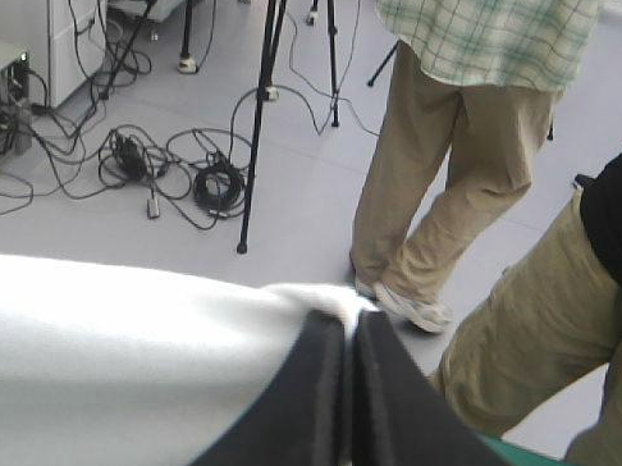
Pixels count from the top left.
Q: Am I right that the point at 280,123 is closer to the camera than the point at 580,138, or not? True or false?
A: true
